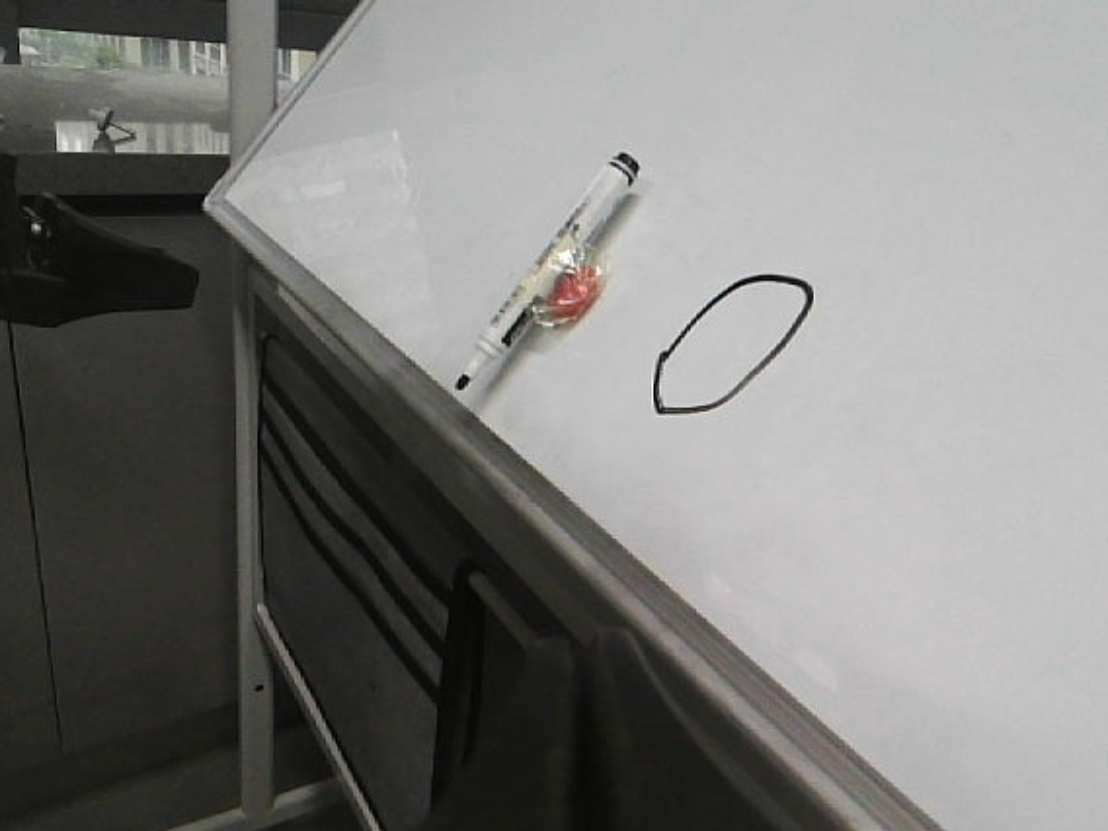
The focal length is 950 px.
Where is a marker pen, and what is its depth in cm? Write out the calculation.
Position in the image: (617, 176)
Edges: (461, 390), (632, 159)
Apparent size = √((632 - 461)² + (390 - 159)²) = 287 px
Actual size ≈ 13.5 cm
Distance from the camera = focal length · actual size / apparent size = 950 · 13.5 / 287 = 44.7 cm
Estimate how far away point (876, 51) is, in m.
0.411
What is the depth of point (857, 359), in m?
0.348
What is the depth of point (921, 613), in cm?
29.2
